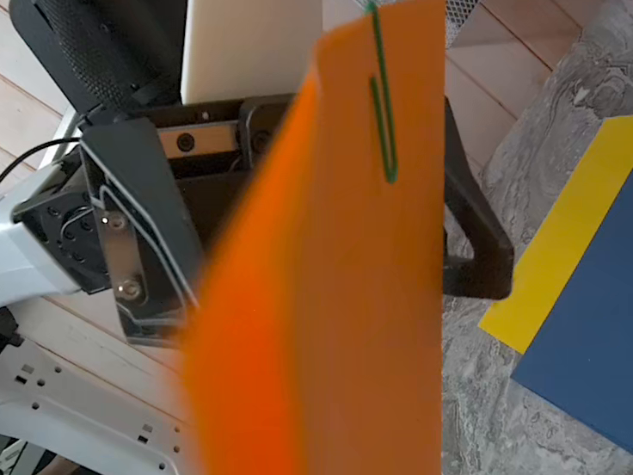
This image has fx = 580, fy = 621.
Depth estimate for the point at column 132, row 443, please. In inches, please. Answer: 19.0 inches
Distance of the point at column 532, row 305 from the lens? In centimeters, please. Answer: 47.0 centimeters
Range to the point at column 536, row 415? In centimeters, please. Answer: 39.5 centimeters
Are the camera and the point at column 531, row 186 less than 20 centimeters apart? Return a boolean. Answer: False
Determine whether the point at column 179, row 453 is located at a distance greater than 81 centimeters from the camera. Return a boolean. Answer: False
